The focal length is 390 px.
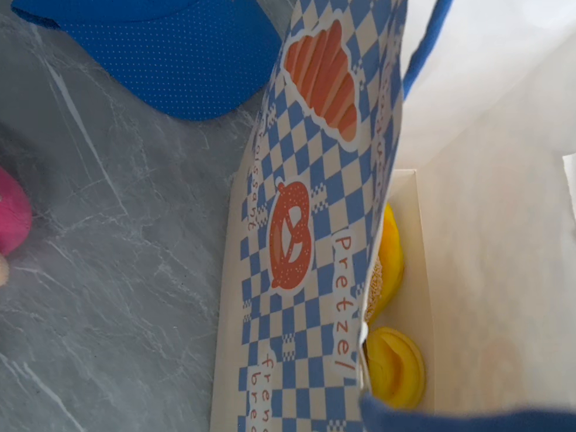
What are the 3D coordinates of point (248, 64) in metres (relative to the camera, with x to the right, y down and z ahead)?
(-0.032, -0.134, 0.398)

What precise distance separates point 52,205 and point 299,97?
0.256 metres

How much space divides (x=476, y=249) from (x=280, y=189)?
14.3 cm

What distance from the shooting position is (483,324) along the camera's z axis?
22.5 centimetres

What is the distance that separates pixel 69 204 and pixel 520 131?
327mm

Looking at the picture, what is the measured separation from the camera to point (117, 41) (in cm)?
37.2

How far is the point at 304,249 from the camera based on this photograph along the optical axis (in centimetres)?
14.8

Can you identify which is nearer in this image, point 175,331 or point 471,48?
point 471,48

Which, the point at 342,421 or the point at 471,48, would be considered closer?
the point at 342,421

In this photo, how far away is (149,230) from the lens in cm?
35.0

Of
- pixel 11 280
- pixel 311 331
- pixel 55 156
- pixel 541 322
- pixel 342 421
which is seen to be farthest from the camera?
pixel 55 156

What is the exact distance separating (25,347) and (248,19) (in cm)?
31.3

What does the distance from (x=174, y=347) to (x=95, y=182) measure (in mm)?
138

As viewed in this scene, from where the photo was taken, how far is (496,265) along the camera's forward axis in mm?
218

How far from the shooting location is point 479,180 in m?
0.240

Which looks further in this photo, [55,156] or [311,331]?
[55,156]

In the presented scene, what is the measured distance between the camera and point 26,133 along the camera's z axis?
35.7 cm

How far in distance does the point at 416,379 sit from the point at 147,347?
202 mm

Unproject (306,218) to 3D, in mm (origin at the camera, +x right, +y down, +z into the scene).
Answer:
(8, 1, 149)

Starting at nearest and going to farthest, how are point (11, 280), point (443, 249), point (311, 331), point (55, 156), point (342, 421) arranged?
point (342, 421)
point (311, 331)
point (443, 249)
point (11, 280)
point (55, 156)

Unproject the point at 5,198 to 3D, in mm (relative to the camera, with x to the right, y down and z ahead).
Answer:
(-167, -9, 286)

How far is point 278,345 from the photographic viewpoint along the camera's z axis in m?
0.165

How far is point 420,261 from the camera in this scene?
30.1 cm
